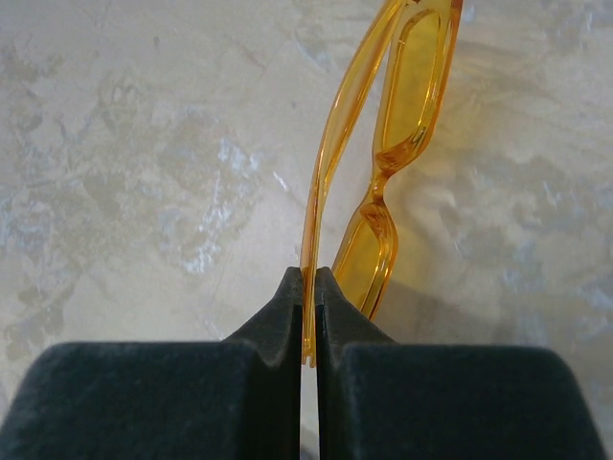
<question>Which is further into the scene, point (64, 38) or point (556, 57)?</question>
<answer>Point (64, 38)</answer>
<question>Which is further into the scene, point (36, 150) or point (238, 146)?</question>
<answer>Point (36, 150)</answer>
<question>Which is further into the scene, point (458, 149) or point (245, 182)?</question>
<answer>Point (245, 182)</answer>
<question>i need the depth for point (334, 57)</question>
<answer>18.6 cm</answer>
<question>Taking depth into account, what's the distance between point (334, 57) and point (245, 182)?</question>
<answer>7.7 cm</answer>
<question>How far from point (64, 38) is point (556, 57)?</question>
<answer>29.9 cm</answer>
